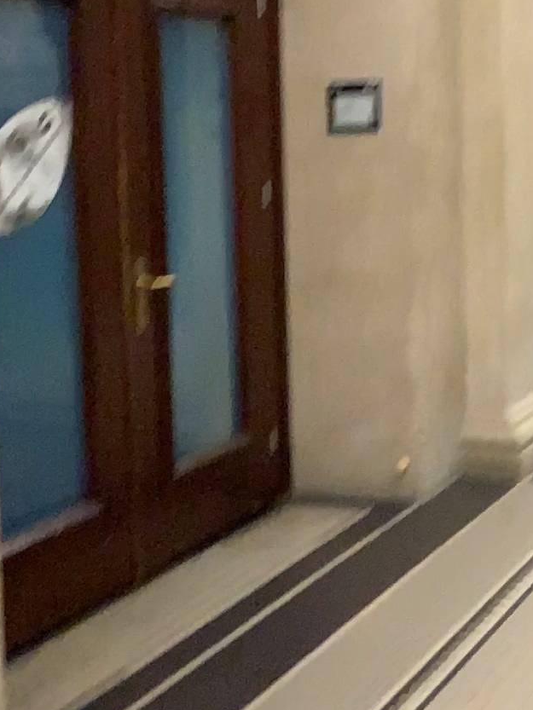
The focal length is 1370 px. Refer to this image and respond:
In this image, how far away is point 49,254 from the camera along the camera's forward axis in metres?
4.17

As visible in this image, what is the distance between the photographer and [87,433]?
444 centimetres

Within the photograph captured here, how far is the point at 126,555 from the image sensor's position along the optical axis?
466cm

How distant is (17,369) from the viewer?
4.06 m

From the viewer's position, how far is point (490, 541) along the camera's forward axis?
5.01m

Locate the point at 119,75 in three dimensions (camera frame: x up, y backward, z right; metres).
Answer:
(0.91, -4.40, -0.48)

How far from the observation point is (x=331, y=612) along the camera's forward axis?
4.37 metres

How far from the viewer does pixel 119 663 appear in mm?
3972

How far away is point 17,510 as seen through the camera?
413 cm

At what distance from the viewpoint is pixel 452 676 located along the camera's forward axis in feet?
12.7
